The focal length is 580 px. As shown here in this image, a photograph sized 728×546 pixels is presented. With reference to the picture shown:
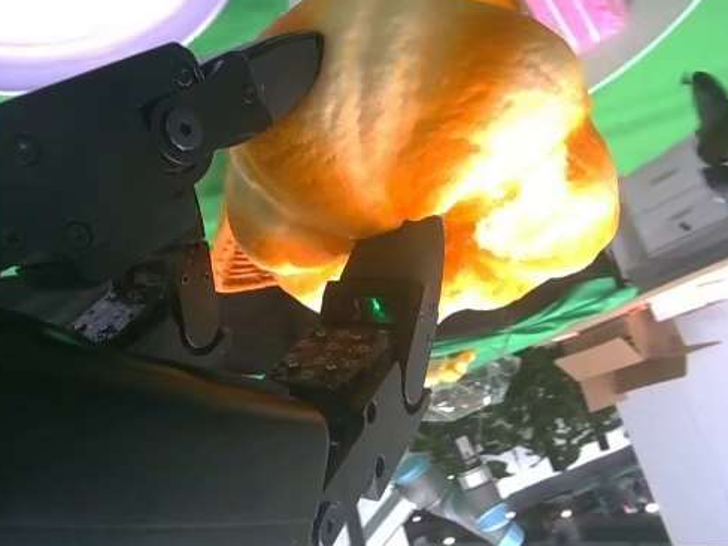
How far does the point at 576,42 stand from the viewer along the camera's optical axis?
12.25 inches

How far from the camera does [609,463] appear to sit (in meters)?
4.818

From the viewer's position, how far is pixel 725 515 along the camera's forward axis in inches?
94.32

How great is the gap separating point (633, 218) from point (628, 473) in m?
3.326

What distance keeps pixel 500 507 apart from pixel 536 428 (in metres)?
3.487

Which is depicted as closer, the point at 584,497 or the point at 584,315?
the point at 584,315

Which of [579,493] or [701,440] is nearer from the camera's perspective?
[701,440]

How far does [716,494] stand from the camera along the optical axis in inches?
94.89

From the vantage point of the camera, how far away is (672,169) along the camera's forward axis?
6.769ft

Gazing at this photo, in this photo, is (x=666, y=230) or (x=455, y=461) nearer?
(x=455, y=461)

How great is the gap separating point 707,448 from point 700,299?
728 millimetres

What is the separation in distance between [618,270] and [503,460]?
3515 millimetres

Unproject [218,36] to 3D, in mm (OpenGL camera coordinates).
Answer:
(-78, 127, -308)

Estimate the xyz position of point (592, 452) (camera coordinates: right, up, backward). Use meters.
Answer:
(1.803, -1.418, -4.607)

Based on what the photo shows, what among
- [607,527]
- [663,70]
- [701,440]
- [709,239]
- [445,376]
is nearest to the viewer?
[663,70]

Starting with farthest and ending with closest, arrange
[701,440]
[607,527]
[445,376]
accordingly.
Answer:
[607,527]
[701,440]
[445,376]

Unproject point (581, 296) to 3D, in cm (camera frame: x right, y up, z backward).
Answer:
(47.0, -5.0, -127.1)

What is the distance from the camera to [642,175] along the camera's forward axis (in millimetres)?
2156

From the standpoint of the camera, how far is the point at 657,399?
99.62 inches

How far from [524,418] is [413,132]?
4.720 metres

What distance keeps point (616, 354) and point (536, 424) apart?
247.4cm

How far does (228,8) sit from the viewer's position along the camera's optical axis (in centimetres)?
29.2

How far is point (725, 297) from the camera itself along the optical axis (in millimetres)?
2125
